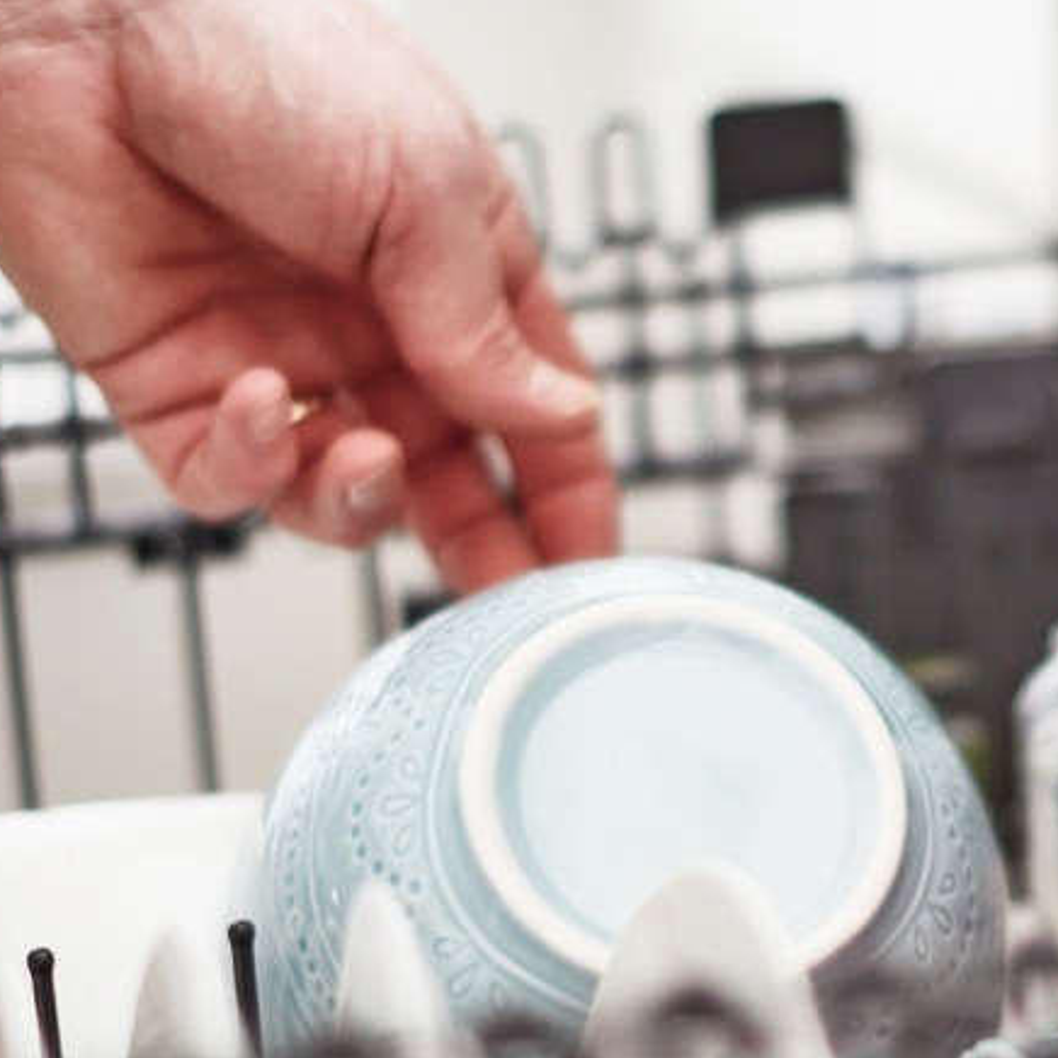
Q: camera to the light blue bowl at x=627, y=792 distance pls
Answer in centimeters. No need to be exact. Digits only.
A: 83
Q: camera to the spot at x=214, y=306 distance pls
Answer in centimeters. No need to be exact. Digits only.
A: 110
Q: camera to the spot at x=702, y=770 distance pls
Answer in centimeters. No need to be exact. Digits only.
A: 83
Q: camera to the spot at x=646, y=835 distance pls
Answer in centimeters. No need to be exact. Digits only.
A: 82
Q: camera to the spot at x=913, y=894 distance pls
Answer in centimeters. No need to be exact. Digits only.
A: 83
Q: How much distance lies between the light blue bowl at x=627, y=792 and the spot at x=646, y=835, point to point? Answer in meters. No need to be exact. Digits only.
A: 0.01
